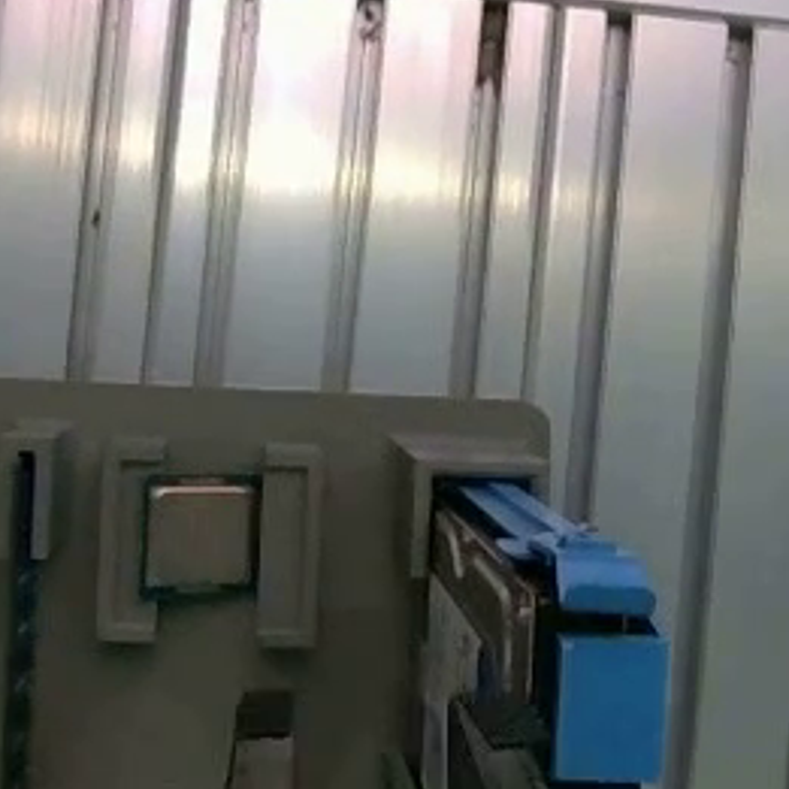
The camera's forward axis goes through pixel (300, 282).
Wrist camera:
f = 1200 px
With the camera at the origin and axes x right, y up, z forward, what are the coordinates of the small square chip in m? -0.031, -0.074, 0.356
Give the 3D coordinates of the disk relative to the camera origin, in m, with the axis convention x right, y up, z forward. 0.045, -0.066, 0.220
